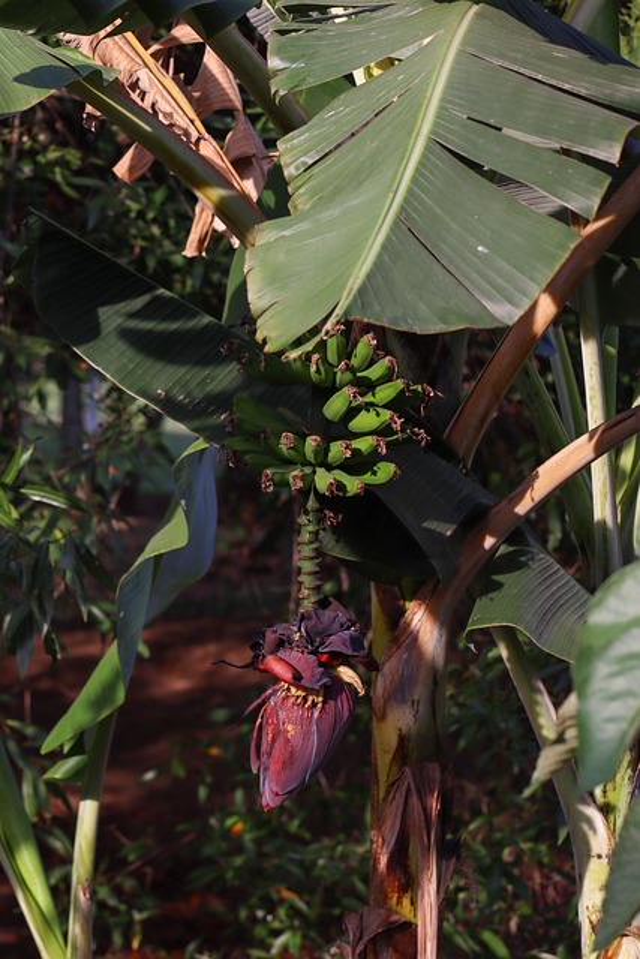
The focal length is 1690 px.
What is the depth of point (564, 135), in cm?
280.6
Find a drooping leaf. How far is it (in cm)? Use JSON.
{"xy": [150, 588], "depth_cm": 341.9}
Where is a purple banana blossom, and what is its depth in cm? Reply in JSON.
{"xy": [305, 697], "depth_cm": 299.6}
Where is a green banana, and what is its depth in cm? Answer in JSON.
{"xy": [369, 472], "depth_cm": 302.4}
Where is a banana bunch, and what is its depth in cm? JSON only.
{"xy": [340, 429], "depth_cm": 305.2}
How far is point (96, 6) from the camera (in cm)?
293.1
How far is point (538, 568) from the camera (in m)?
3.21
